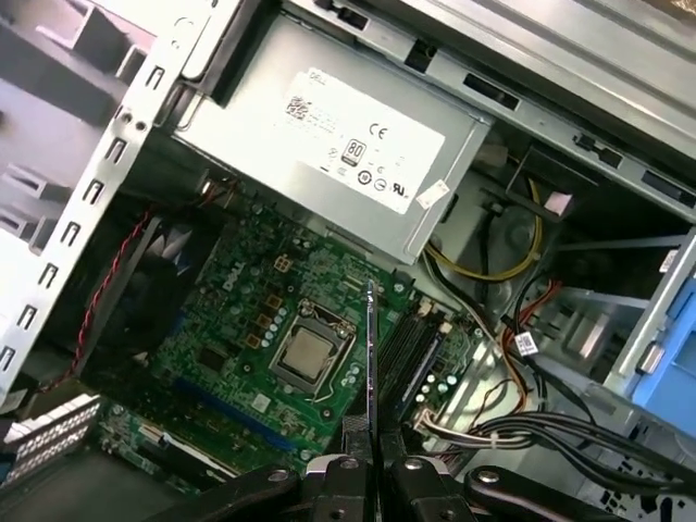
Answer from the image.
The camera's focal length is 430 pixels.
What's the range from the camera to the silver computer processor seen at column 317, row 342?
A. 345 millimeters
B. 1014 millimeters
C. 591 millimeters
A
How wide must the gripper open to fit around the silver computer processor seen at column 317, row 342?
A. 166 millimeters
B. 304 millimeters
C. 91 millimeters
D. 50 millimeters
D
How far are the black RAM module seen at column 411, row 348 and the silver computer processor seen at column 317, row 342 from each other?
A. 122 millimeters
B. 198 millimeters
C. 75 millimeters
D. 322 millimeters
C
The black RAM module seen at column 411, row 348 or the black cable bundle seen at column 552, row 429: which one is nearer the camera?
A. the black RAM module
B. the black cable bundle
B
